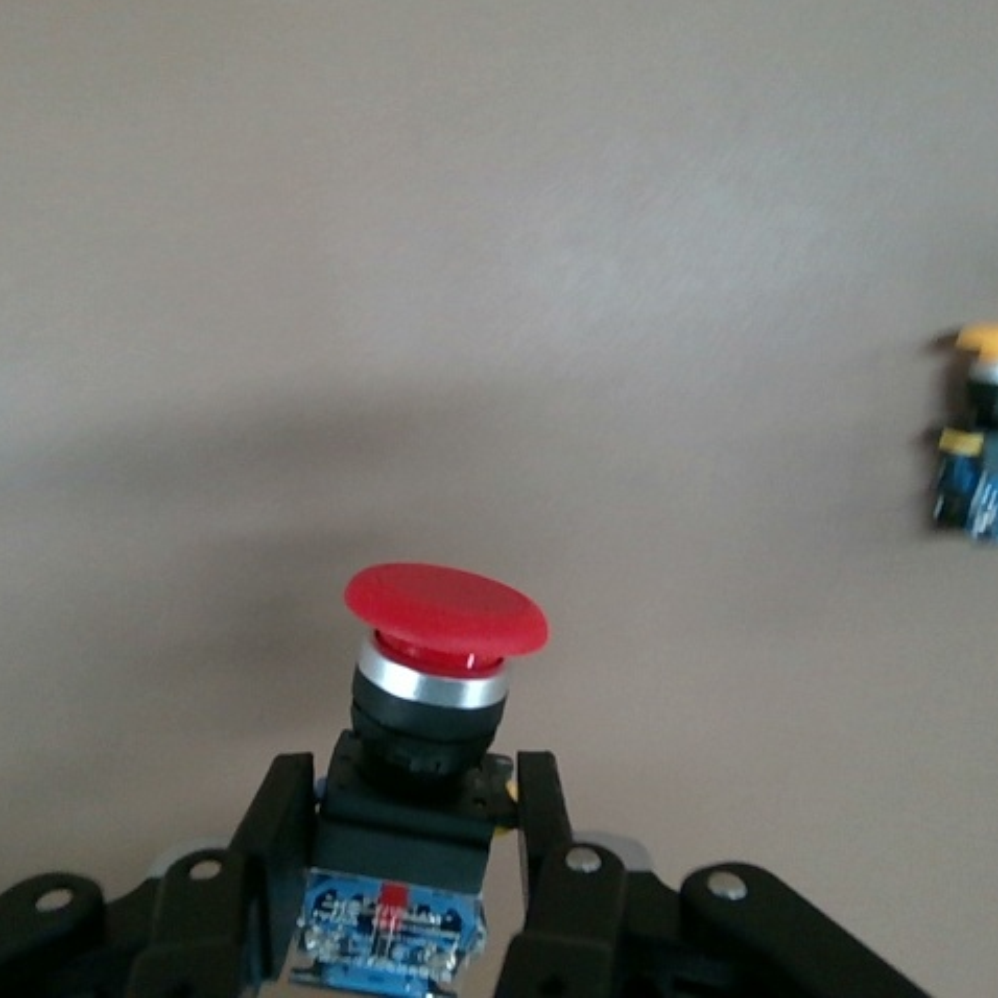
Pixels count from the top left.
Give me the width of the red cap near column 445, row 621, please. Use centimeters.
3.8 centimeters

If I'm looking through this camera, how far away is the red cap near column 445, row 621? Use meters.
0.146 meters

